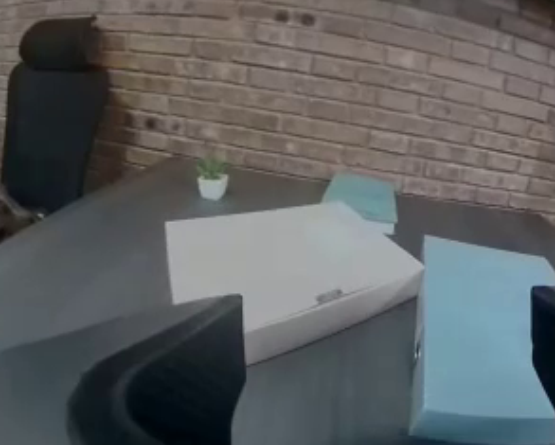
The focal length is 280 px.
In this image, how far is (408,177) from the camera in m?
0.75

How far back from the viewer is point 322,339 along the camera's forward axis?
0.36m

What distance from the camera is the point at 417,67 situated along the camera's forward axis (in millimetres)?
611

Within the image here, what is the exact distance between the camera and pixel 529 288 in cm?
31.3

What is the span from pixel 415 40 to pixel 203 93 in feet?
2.03

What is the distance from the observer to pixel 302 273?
0.38 m

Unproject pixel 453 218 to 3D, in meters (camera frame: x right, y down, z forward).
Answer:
(0.441, 0.007, 0.644)

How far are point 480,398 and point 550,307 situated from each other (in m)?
0.20

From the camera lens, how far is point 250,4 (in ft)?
2.19

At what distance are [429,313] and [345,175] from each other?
1.757 feet

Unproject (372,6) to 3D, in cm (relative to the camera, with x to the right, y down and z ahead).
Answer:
(20.6, -55.5, 57.7)

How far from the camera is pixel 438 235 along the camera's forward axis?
57.4 cm

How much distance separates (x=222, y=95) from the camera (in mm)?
799

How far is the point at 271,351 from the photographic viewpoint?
1.082 feet

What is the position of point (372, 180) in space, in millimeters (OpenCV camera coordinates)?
(257, -112, 763)

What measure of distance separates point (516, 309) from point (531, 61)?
722 millimetres

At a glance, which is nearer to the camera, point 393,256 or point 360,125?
point 393,256

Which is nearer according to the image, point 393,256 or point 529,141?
point 393,256

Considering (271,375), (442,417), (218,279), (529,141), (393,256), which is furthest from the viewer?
(529,141)

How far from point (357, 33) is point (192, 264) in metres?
0.65

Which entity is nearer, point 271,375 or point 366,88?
point 271,375

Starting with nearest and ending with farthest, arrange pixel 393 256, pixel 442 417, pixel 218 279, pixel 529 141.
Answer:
1. pixel 442 417
2. pixel 218 279
3. pixel 393 256
4. pixel 529 141

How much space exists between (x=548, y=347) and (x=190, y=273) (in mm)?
361
